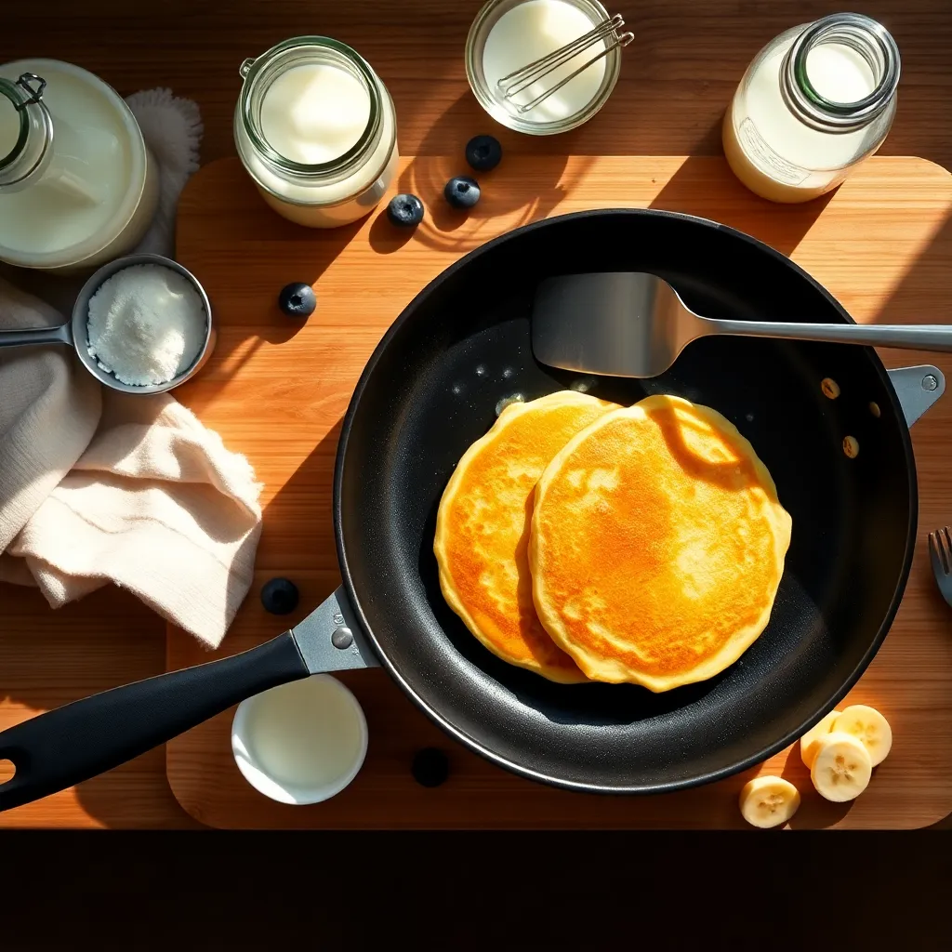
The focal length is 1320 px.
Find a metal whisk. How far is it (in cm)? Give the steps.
Location: (562, 58)
Edge pixels: (502, 96), (624, 25)
Size in the image = √((624 − 502)² + (96 − 25)²) = 141 px
True size ≈ 6.2 cm
Depth = focal length × true size ÷ size in the image = 1320 × 6.2 ÷ 141 = 58.0 cm
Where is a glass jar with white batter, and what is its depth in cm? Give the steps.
Location: (316, 131)
Edge pixels: (287, 40), (345, 223)
Size in the image = √((345 − 287)² + (223 − 40)²) = 192 px
True size ≈ 8.3 cm
Depth = focal length × true size ÷ size in the image = 1320 × 8.3 ÷ 192 = 57.1 cm
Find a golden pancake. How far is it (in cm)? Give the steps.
Location: (658, 545)
Edge pixels: (641, 681), (675, 399)
Size in the image = √((675 − 641)² + (681 − 399)²) = 284 px
True size ≈ 12.4 cm
Depth = focal length × true size ÷ size in the image = 1320 × 12.4 ÷ 284 = 57.6 cm
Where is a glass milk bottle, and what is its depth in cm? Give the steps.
Location: (813, 107)
Edge pixels: (747, 185), (879, 25)
Size in the image = √((879 − 747)² + (185 − 25)²) = 207 px
True size ≈ 8.9 cm
Depth = focal length × true size ÷ size in the image = 1320 × 8.9 ÷ 207 = 56.8 cm
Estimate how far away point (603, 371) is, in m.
0.58
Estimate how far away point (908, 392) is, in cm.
56.9
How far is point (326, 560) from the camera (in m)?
0.59
